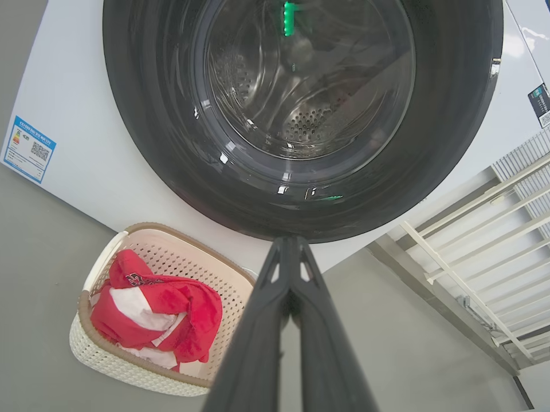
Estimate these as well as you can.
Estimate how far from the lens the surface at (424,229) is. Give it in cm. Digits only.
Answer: 157.2
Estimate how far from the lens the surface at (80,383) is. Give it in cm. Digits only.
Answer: 40.2
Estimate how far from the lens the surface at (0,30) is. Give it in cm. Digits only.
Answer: 62.8
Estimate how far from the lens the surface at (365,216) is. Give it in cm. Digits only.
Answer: 46.4
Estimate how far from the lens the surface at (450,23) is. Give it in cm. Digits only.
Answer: 32.2
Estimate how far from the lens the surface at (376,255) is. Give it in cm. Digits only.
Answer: 157.2
